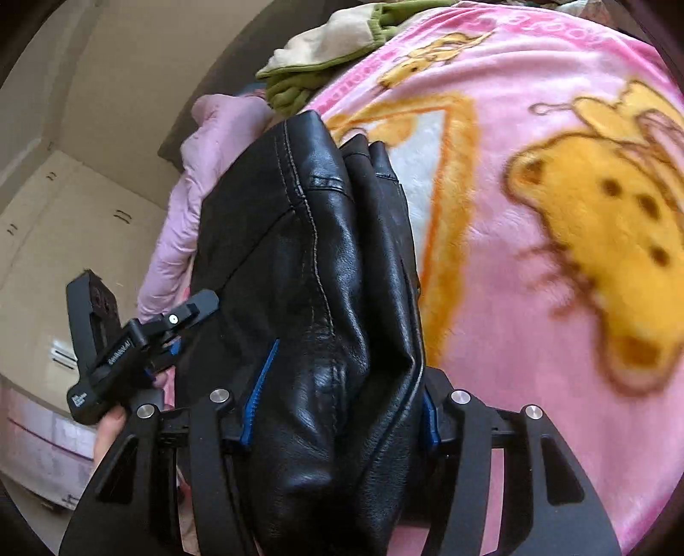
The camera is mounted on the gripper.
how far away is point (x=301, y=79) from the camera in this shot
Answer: Around 65.9 centimeters.
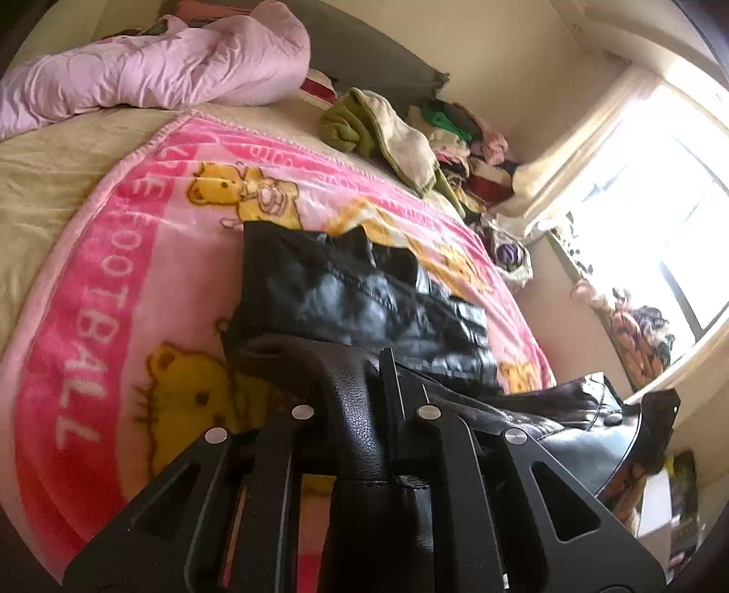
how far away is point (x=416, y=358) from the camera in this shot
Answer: Around 34.5 centimeters.
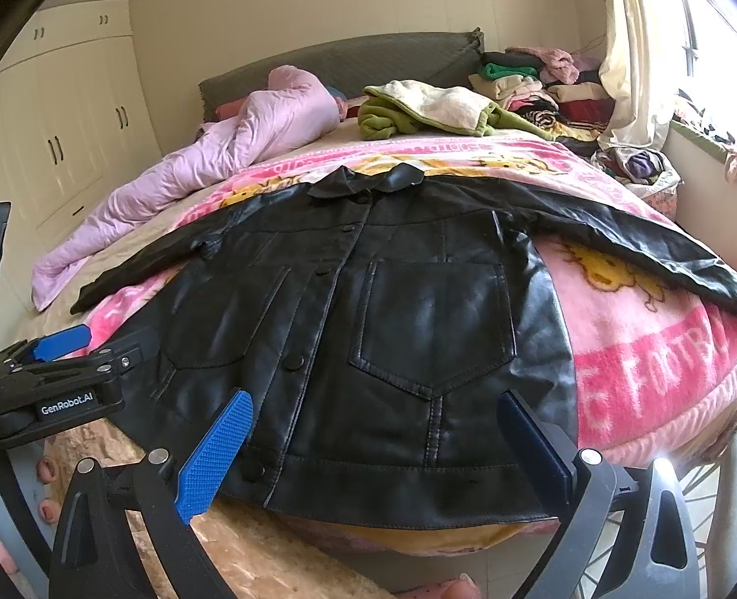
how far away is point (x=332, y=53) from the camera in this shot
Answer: Around 160.9 centimeters.
